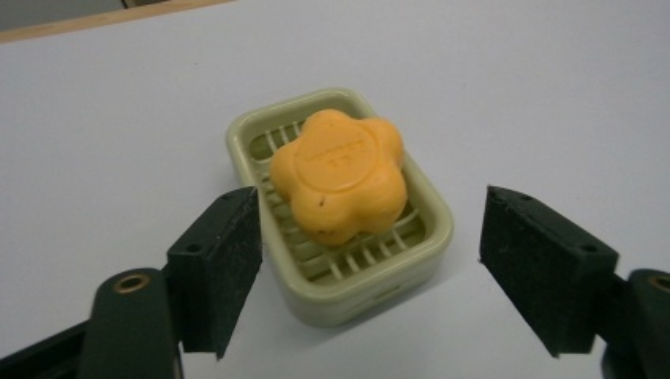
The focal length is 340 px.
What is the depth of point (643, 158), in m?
0.223
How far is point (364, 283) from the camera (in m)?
0.143
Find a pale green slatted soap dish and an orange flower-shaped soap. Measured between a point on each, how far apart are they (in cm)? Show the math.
Pale green slatted soap dish: at (430, 237), depth ≈ 15.5 cm
Orange flower-shaped soap: at (340, 174), depth ≈ 14.5 cm
Difference in the image plane ≈ 5.0 cm
Depth difference = 15.5 - 14.5 = 1.0 cm
Total distance = √(difference in the image plane² + depth difference²) = √(5.0² + 1.0²) = 5.1 cm
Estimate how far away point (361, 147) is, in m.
0.151
